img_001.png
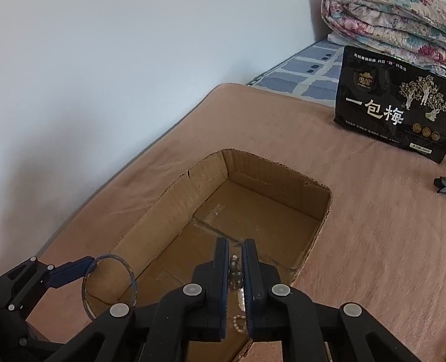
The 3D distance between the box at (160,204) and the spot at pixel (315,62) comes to 71.1 cm.
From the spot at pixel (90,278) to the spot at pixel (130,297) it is 6.3 cm.
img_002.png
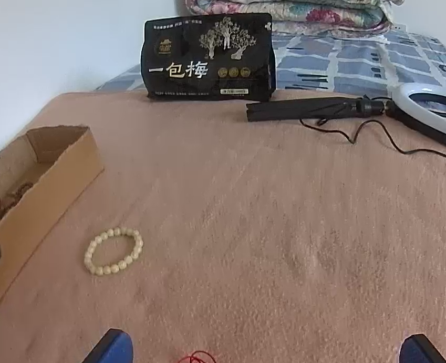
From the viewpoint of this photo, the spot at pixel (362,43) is 93.2 cm away.
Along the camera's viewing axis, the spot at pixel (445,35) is 114.6 cm out.
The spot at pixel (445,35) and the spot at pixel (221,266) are 156.1 cm apart.
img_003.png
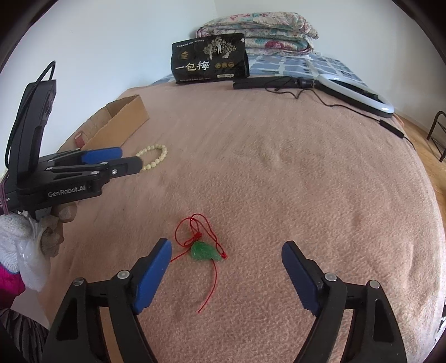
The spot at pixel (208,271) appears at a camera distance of 13.6 cm.
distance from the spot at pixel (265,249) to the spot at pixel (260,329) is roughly 7.1 cm
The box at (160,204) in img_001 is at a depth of 27.5 cm.
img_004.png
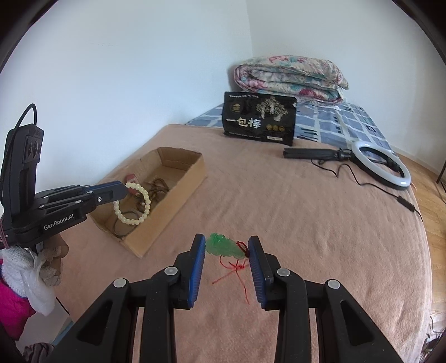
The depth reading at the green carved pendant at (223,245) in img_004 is 12.1 cm.
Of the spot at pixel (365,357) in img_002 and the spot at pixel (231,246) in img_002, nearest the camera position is the spot at pixel (365,357) in img_002.
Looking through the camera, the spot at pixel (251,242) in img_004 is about 11.3 cm away.
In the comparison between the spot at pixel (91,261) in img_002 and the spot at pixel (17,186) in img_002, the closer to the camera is the spot at pixel (91,261) in img_002.
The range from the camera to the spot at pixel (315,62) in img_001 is 68.4 cm.
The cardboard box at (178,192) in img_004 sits 32.2 cm from the camera.
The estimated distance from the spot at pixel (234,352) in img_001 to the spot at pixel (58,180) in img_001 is 38.4 cm.
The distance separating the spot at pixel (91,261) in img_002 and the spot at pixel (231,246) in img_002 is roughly 13.6 cm.
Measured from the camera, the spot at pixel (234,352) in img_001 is 18.9 cm away.
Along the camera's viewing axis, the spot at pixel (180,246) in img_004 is 28.4 cm out.
